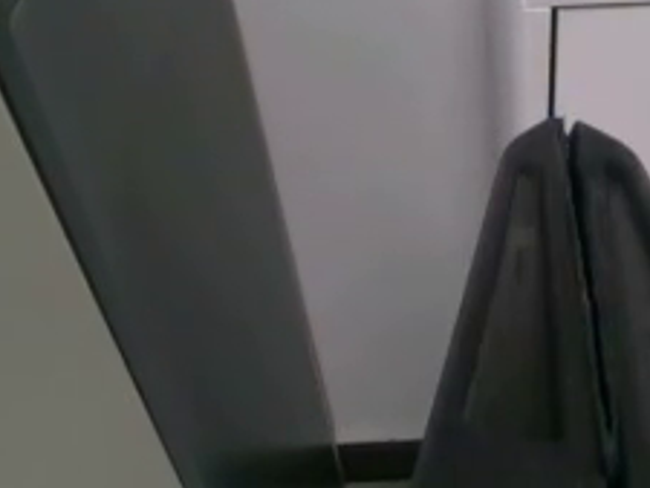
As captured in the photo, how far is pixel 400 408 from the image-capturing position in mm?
916

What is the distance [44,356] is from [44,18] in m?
0.17

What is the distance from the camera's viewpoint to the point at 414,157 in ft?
2.30

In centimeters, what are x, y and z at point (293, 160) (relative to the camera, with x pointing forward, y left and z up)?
(71.4, 2.1, 6.3)

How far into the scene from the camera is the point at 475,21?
2.020 ft

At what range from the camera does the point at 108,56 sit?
1.354 ft

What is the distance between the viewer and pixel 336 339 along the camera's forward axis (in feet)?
2.79

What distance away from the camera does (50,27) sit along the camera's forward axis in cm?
36.1

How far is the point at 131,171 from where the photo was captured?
1.436 feet

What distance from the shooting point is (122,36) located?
17.00 inches

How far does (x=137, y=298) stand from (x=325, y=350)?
0.43 m

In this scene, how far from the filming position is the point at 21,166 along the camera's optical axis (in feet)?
1.24

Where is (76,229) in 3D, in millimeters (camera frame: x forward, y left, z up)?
(397, 96, 6)

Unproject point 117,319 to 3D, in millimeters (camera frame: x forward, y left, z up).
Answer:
(436, 88, -32)
